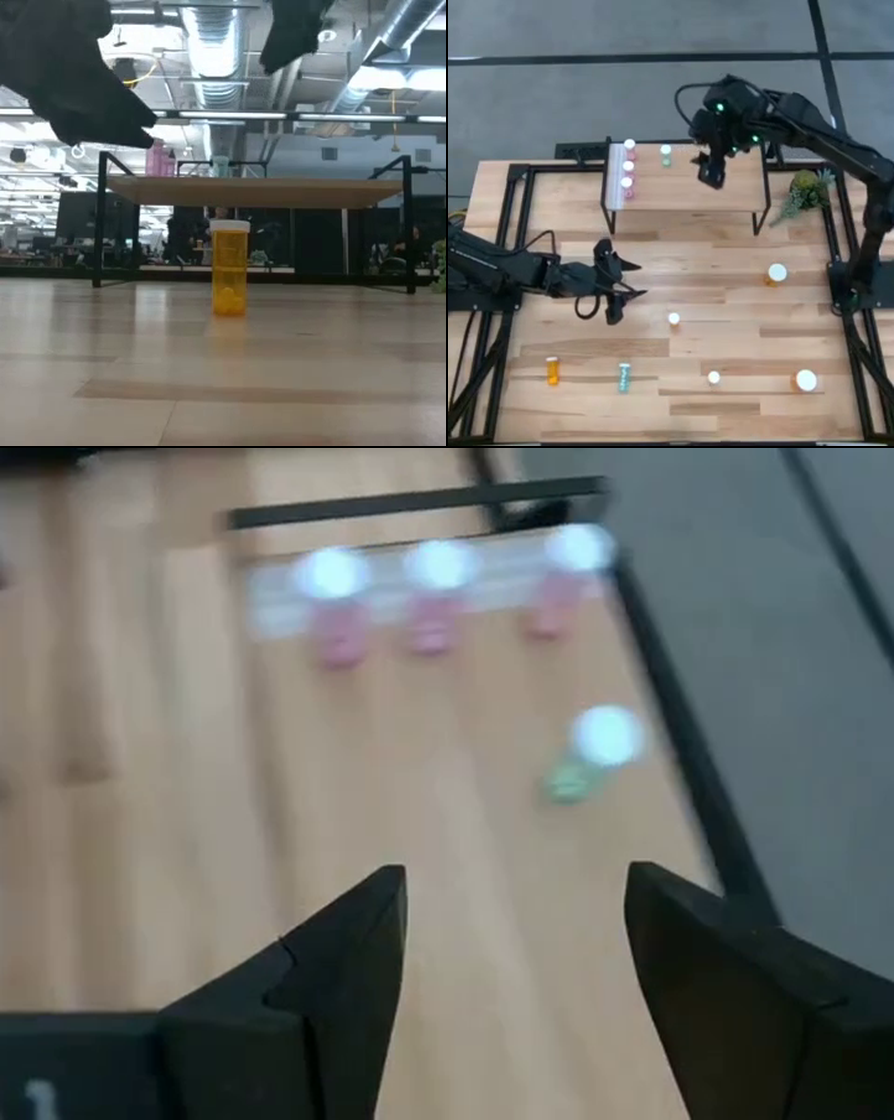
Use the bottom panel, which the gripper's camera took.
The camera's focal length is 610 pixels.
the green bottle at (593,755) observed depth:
24.0 centimeters
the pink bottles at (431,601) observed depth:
26.8 centimeters
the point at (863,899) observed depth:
134.7 centimeters
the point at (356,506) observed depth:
30.2 centimeters
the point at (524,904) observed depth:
27.9 centimeters
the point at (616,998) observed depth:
27.1 centimeters
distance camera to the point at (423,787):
29.2 centimeters
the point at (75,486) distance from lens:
49.2 centimeters
